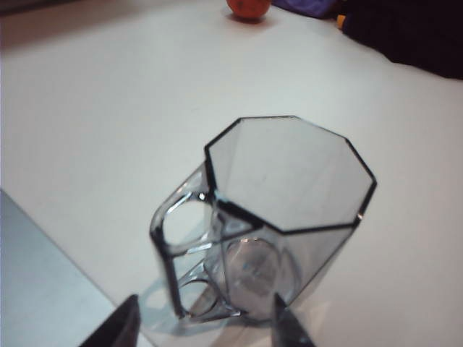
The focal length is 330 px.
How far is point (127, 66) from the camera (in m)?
0.40
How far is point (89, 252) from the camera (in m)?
0.22
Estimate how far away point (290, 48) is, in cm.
50.0
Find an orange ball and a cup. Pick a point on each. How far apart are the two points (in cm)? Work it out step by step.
Orange ball: at (247, 14), depth ≈ 54.0 cm
Cup: at (259, 236), depth ≈ 13.4 cm
Difference across the image ≈ 28.8 cm
Depth difference = 54.0 - 13.4 = 40.6 cm
Distance = √(difference across the image² + depth difference²) = √(28.8² + 40.6²) = 49.8 cm
